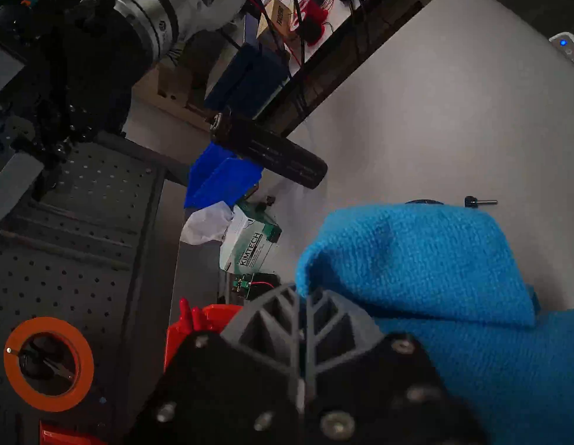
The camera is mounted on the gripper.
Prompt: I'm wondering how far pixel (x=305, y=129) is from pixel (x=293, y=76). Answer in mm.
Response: 204

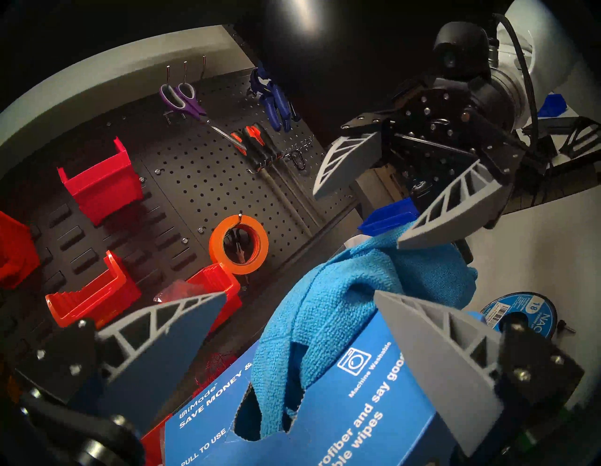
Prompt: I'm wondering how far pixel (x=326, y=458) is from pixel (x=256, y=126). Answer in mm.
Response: 612

